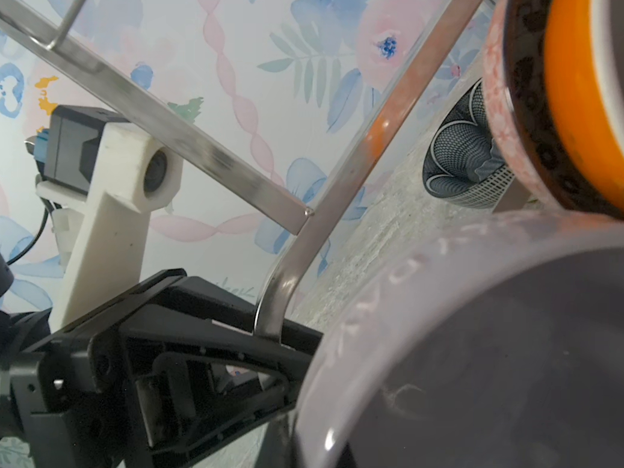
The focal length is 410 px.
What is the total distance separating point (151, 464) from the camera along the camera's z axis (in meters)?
0.172

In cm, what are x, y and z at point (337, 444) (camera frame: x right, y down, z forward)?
(0.4, 3.4, 7.3)

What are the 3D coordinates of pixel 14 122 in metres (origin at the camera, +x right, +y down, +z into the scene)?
(-0.376, -0.134, 0.502)

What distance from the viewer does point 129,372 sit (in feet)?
0.544

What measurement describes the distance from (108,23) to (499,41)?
51.8 cm

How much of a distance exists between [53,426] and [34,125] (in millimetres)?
483

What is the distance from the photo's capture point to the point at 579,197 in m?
0.115

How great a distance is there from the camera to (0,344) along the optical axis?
18.7cm

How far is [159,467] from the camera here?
0.174 metres

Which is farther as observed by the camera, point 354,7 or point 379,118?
point 354,7

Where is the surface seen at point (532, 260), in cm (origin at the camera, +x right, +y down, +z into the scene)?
(3.7, 0.4, 6.8)

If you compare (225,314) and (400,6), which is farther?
(400,6)

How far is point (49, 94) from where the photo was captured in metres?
0.499

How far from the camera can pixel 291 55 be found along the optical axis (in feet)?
1.758

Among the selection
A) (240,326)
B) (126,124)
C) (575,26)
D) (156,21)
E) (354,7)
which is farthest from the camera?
(354,7)

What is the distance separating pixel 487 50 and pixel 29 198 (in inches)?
23.37

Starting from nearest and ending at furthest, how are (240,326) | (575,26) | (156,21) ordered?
(575,26)
(240,326)
(156,21)

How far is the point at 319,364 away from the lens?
0.088 meters

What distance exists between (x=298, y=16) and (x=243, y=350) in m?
0.473

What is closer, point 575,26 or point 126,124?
point 575,26

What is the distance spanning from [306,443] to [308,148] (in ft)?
1.717

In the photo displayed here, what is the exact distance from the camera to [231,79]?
532 millimetres

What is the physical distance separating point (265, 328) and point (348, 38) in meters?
0.470
